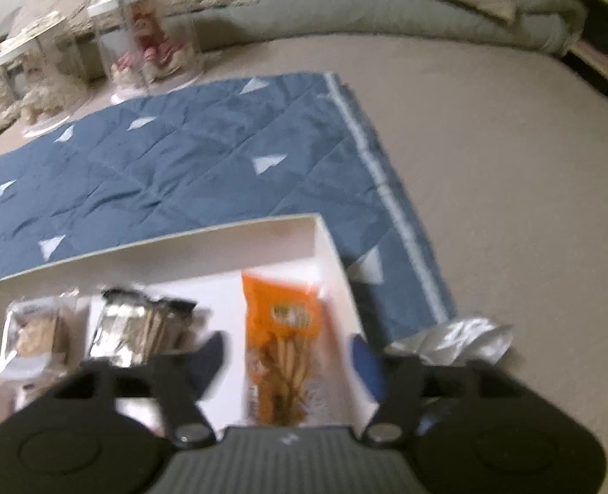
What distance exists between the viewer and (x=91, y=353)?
18.1 cm

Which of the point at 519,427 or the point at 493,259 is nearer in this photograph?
the point at 519,427

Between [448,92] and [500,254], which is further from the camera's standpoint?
[448,92]

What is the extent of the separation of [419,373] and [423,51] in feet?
2.503

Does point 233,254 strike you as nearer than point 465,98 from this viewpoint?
Yes

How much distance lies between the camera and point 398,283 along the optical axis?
0.256 metres

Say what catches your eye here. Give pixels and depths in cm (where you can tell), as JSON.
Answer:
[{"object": "crumpled silver wrapper", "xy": [455, 339], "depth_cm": 20.1}, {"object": "stick pack", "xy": [284, 339]}]

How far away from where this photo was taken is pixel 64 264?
216 millimetres

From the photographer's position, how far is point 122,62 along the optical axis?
1.574 feet

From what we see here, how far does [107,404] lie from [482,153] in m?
0.467

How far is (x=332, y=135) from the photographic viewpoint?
1.216 feet

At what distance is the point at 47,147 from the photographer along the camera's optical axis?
0.396 meters

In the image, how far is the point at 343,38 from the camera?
64.3 centimetres

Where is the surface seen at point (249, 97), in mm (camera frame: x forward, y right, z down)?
(420, -75, -213)

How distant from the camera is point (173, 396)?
0.221ft

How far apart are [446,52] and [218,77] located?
533mm

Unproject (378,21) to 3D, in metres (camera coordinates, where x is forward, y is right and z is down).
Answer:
(0.643, 0.190, -0.563)

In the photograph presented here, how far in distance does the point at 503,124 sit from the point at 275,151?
1.265 ft
